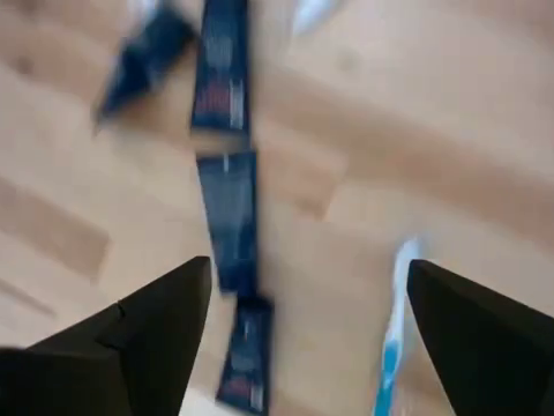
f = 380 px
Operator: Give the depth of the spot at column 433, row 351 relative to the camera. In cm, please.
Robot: The depth is 8.9 centimeters.
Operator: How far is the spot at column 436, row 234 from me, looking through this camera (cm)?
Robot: That's 24.9 centimeters.
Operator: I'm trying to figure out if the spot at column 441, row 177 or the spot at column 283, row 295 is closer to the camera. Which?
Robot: Looks like the spot at column 441, row 177.
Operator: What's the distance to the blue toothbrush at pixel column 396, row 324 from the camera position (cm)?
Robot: Depth: 25.6 centimeters.
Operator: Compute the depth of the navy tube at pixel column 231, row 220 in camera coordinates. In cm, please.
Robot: Roughly 25.9 centimeters.
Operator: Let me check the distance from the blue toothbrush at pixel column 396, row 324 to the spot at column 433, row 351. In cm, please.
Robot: Just about 17.9 centimeters.
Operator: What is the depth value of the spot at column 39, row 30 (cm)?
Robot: I'd say 29.0 centimeters.
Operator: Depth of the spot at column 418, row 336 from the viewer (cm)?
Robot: Close to 26.3 centimeters.
